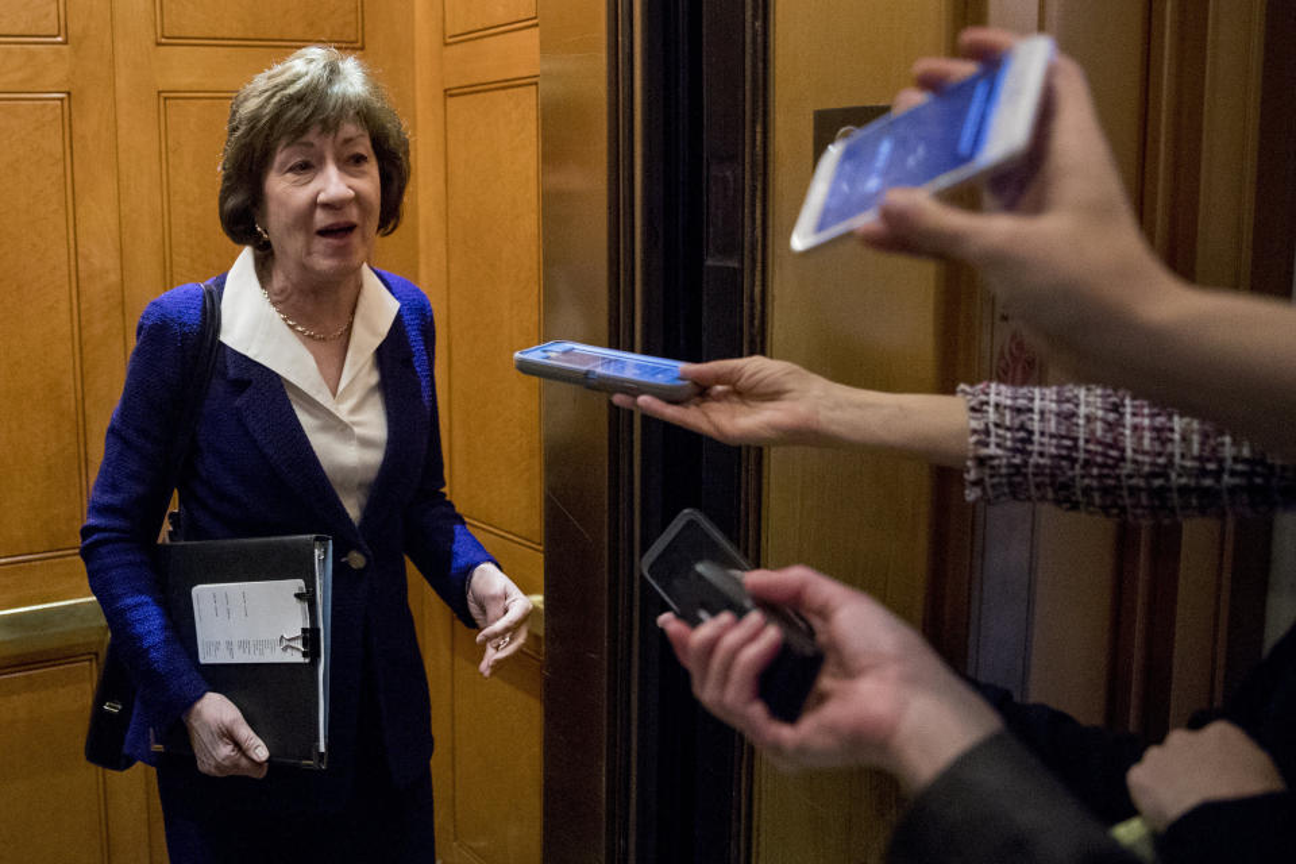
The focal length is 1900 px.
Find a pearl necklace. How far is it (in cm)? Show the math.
Pixel: (307, 328)
Endpoints: (261, 294), (342, 334)
Size in the image = √((342 − 261)² + (334 − 294)²) = 90 px
True size ≈ 10.8 cm
Depth = focal length × true size / size in the image = 1900 × 10.8 / 90 = 228.0 cm
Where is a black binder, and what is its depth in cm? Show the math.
Pixel: (277, 654)
Endpoints: (231, 540), (293, 764)
Size in the image = √((293 − 231)² + (764 − 540)²) = 232 px
True size ≈ 26.6 cm
Depth = focal length × true size / size in the image = 1900 × 26.6 / 232 = 217.8 cm
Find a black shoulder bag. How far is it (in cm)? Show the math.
Pixel: (114, 667)
Endpoints: (97, 764), (215, 290)
Size in the image = √((215 − 97)² + (764 − 290)²) = 488 px
True size ≈ 57.9 cm
Depth = focal length × true size / size in the image = 1900 × 57.9 / 488 = 225.4 cm
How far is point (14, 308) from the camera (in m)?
2.844
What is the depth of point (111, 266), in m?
2.904
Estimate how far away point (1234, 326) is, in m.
1.318
